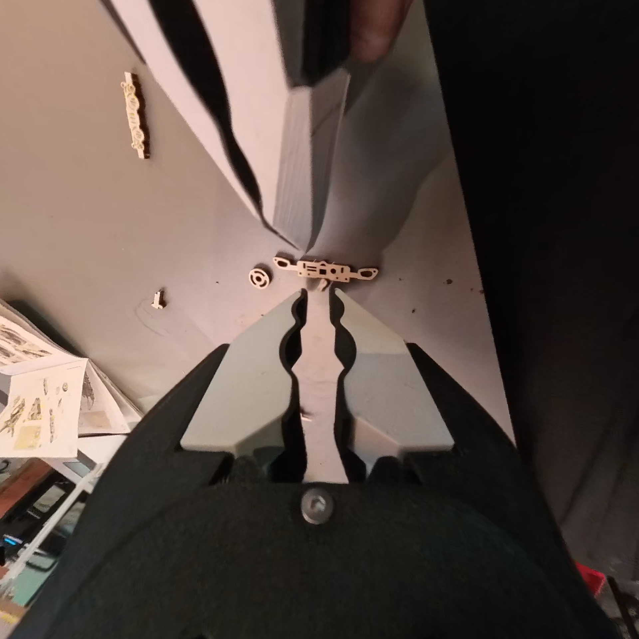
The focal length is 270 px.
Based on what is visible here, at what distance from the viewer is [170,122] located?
12.5 centimetres

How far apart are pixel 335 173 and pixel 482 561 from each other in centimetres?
13.1

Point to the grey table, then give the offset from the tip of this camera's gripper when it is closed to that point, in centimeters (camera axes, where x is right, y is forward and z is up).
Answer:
(104, 224), offset (-13.5, 1.6, 4.4)

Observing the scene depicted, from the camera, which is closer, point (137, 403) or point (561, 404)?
point (561, 404)

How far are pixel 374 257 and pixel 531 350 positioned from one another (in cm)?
9.7

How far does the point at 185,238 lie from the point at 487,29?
15.8 cm

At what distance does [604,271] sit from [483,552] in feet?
0.432

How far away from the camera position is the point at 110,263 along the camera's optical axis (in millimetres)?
184

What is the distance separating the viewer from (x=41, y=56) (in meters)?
0.123

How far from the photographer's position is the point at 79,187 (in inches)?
6.17

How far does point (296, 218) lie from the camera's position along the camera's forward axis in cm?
8.4

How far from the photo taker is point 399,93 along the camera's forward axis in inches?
3.93

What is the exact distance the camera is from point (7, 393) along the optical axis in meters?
0.364

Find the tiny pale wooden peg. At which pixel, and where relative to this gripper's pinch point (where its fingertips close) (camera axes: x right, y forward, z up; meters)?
(322, 284), offset (0.001, 0.000, 0.004)

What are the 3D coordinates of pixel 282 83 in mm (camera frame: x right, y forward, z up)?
(-6, 46, 41)

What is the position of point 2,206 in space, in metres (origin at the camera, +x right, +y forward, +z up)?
(-0.212, 0.179, 0.076)

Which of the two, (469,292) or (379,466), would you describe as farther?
(469,292)

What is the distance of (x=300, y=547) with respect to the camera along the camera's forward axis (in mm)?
44

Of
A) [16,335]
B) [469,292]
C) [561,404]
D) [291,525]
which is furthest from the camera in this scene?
[16,335]
